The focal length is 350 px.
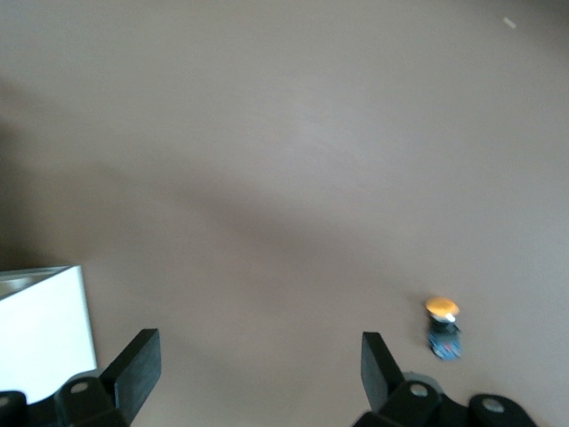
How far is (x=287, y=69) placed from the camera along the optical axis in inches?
17.62

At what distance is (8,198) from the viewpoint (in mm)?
475

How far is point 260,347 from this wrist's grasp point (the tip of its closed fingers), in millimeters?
372

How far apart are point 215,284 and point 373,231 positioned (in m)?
0.237

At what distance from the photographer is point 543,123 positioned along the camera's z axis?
45.7cm

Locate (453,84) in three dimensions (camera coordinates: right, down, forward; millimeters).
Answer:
(220, -172, 450)

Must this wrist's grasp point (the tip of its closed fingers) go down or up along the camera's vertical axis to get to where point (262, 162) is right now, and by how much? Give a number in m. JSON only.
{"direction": "up", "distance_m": 0.131}

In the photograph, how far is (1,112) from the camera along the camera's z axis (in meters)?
0.457

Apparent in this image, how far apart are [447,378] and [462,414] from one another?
0.496 metres

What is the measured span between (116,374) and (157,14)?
46.1 centimetres

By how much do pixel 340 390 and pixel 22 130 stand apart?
58.5 cm

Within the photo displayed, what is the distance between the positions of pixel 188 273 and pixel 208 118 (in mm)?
218

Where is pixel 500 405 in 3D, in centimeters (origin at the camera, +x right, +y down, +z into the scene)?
(5.9, 5.3, 9.4)

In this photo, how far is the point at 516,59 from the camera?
444mm

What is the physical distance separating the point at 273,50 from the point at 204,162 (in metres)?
0.172

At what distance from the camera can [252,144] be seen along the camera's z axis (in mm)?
463

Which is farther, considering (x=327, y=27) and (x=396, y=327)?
(x=396, y=327)

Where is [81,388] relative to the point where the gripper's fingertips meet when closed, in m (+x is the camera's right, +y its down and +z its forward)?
(-0.052, -0.006, -0.059)

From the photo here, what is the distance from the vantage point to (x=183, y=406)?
52.4 centimetres

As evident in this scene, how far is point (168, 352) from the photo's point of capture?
0.511 m

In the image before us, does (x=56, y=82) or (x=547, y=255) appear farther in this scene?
(x=547, y=255)

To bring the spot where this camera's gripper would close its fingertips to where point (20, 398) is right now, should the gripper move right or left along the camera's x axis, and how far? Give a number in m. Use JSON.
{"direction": "left", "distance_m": 0.079}

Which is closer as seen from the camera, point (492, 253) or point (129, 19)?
point (129, 19)

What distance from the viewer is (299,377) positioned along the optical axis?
51.7 centimetres

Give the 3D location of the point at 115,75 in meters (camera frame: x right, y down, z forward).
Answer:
(-0.226, -0.184, 0.449)
